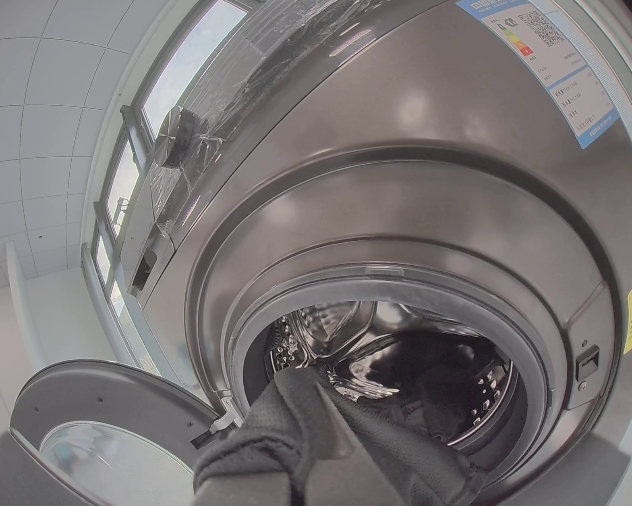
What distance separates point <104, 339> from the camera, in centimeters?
approximately 194.8 cm
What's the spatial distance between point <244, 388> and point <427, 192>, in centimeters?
approximately 25.8 cm
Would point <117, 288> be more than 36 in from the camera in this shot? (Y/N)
Y
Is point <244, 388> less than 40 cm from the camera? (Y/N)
Y
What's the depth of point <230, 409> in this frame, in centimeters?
approximately 23.5 cm
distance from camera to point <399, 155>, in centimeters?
approximately 10.9 cm
